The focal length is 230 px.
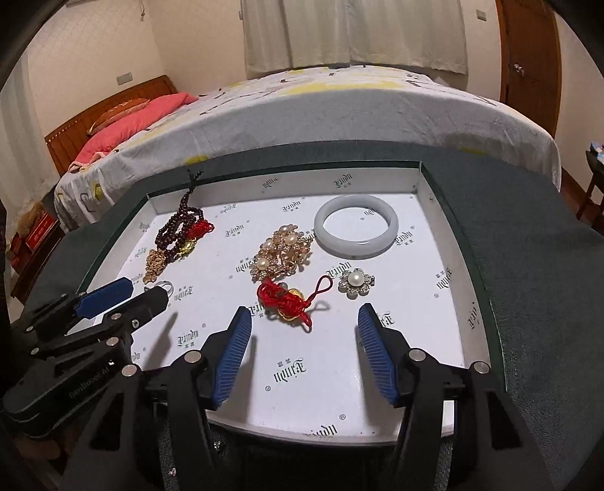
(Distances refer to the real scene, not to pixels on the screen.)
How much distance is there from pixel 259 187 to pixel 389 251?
14.2 centimetres

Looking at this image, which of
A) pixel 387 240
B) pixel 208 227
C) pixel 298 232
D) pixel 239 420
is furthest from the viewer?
pixel 208 227

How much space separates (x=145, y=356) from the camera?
132mm

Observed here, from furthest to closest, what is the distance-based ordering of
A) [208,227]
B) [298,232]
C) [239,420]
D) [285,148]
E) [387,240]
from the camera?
[285,148] → [208,227] → [298,232] → [387,240] → [239,420]

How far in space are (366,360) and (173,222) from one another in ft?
0.762

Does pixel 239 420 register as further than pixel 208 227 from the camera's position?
No

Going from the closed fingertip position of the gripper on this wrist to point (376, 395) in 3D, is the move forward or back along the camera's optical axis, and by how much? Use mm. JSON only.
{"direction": "back", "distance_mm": 28}

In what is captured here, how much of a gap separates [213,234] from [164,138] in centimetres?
44.1

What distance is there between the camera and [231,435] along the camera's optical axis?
0.095 m

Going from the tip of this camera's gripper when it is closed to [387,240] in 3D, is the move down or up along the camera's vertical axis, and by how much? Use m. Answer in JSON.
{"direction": "up", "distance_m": 0.046}

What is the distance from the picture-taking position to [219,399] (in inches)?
2.47

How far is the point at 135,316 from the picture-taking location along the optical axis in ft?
0.344

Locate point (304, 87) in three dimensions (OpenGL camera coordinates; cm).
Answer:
(-0.2, 38.1, -43.3)

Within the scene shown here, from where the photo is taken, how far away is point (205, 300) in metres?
0.161

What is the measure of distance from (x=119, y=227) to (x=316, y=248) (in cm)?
23.1

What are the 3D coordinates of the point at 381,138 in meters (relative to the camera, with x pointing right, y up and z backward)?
(0.132, 0.197, -0.350)

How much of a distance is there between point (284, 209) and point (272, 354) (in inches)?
5.41

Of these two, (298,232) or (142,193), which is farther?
(142,193)

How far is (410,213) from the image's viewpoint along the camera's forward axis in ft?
0.612

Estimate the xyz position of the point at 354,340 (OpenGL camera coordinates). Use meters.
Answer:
(0.029, -0.050, -0.125)

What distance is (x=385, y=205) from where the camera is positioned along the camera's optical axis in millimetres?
184

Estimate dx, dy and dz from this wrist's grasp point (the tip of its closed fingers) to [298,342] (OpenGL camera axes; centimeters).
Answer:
(-0.5, -1.6, -0.1)

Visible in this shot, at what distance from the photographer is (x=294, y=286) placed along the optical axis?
0.158 metres

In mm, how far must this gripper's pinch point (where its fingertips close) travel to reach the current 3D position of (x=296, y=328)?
13

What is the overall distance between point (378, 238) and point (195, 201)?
8.00 inches

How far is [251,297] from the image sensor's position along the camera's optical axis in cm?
15.6

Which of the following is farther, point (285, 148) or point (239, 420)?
point (285, 148)
